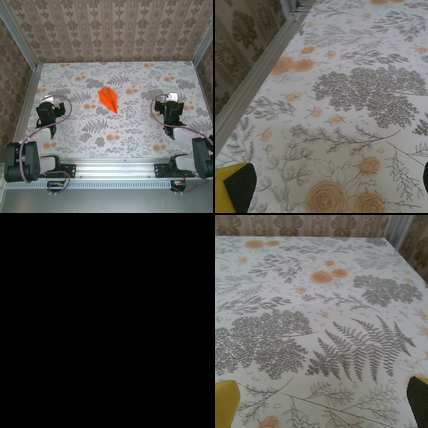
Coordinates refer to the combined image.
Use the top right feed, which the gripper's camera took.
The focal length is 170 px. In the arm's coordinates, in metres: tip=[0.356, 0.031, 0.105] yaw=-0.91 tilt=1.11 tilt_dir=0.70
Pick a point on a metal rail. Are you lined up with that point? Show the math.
Metal rail: at (245, 93)
Where the gripper would land if it went straight down: (348, 199)
Offset right in the picture: about -0.172 m
Offset up in the picture: about 0.175 m
Picture right, in the arm's axes = (cos(yaw), sin(yaw)) = (cos(-0.91), sin(-0.91)) = (0.614, -0.790)
Picture up, in the arm's axes = (-sin(yaw), cos(yaw)) = (0.790, 0.614)
Move = offset right * picture right + offset up * picture up = -0.172 * (0.614, -0.790) + 0.175 * (0.790, 0.614) = (0.033, 0.243) m
New position = tip + move = (0.356, 0.031) + (0.033, 0.243) = (0.389, 0.274) m
Length of the move = sqrt(0.033^2 + 0.243^2) = 0.245 m
Lined up (within 0.02 m)? 0.245 >= 0.02, so no
